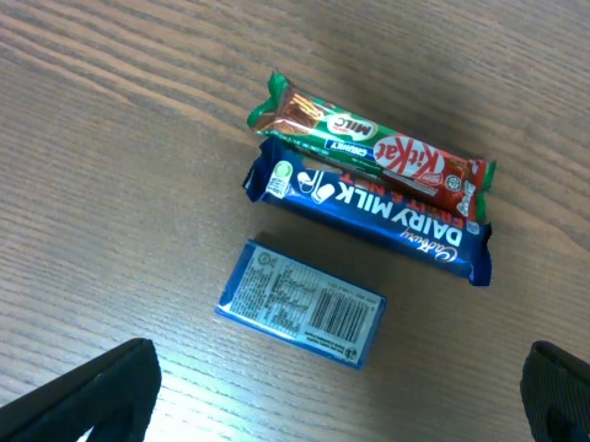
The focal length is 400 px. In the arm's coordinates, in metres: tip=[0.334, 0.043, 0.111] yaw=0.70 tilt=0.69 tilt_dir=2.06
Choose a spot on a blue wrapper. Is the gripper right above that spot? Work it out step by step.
Blue wrapper: at (327, 195)
Where the gripper would land: (299, 335)
Gap right in the image ≈ 0.014 m
Gap up in the image ≈ 0.071 m
Image right, in the arm's axes = (cos(yaw), sin(yaw)) = (cos(0.70), sin(0.70)) = (0.765, 0.644)
Image up, in the arm's axes = (-sin(yaw), cos(yaw)) = (-0.644, 0.765)
Move = gap right · image right + gap up · image up = 0.014 · (0.765, 0.644) + 0.071 · (-0.644, 0.765) = (-0.035, 0.063) m
Target = tip + move = (0.334, 0.043) + (-0.035, 0.063) = (0.299, 0.106) m
Distance to move = √((-0.035)² + 0.063²) = 0.072 m
Lined up (within 0.02 m)? 0.072 ≥ 0.02, so no
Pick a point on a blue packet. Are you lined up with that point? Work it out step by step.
Blue packet: at (283, 298)
Where the gripper would land: (299, 335)
Gap right in the image ≈ -0.008 m
Gap up in the image ≈ 0.017 m
Image right, in the arm's axes = (cos(yaw), sin(yaw)) = (cos(0.70), sin(0.70)) = (0.765, 0.644)
Image up, in the arm's axes = (-sin(yaw), cos(yaw)) = (-0.644, 0.765)
Move = gap right · image right + gap up · image up = -0.008 · (0.765, 0.644) + 0.017 · (-0.644, 0.765) = (-0.017, 0.008) m
Target = tip + move = (0.334, 0.043) + (-0.017, 0.008) = (0.317, 0.051) m
Distance to move = √((-0.017)² + 0.008²) = 0.019 m
Lined up (within 0.02 m)? 0.019 < 0.02, so yes
